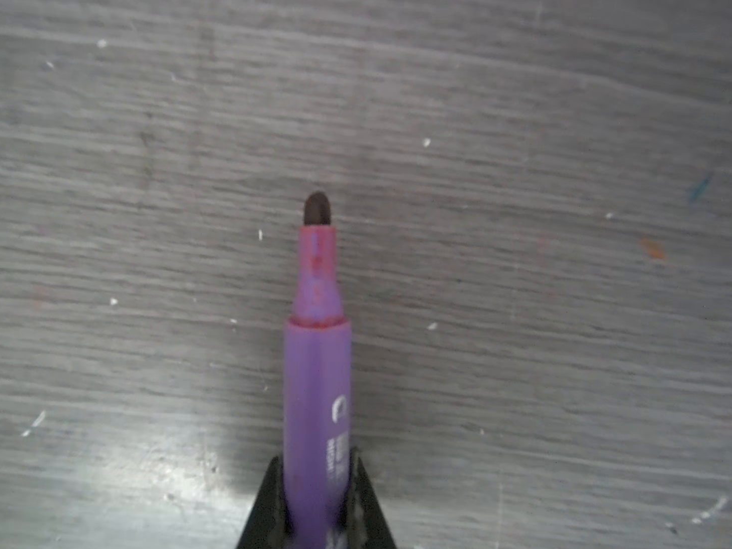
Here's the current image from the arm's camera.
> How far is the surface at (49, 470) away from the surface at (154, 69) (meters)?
about 0.110 meters
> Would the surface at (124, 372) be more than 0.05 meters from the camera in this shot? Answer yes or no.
yes
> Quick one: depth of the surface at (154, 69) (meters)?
about 0.081 meters
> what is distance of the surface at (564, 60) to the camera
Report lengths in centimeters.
about 9.8 centimeters
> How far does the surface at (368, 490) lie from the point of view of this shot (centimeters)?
about 7.3 centimeters
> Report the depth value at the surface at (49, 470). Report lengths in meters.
about 0.085 meters
